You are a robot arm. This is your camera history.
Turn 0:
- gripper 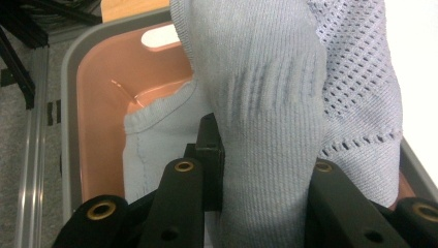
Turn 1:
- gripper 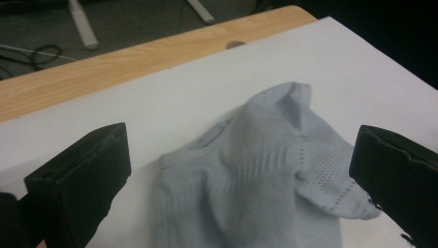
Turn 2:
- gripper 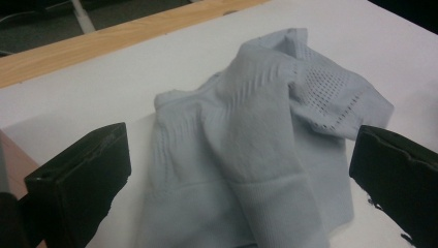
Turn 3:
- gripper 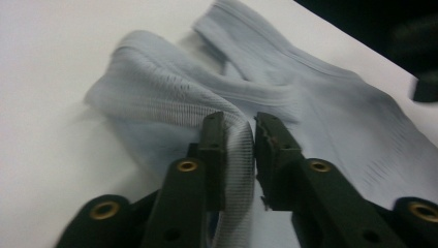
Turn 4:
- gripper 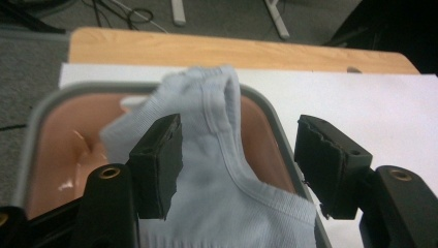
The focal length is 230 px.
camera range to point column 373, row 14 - 128 cm.
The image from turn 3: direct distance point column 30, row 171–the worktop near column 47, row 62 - 10 cm.
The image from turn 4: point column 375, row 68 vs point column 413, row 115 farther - Point column 375, row 68.
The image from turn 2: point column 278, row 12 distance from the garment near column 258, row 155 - 35 cm.
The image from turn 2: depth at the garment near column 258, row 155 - 15 cm.
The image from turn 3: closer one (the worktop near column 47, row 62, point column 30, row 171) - Point column 30, row 171.
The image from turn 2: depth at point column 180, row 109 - 20 cm.
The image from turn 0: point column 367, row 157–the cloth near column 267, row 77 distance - 5 cm.
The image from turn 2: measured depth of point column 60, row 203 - 6 cm.
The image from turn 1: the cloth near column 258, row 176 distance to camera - 18 cm.
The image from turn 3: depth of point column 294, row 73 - 23 cm.
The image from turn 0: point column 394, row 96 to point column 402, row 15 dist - 27 cm.
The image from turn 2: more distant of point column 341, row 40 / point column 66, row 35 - Point column 66, row 35.
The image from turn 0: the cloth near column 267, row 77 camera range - 7 cm.
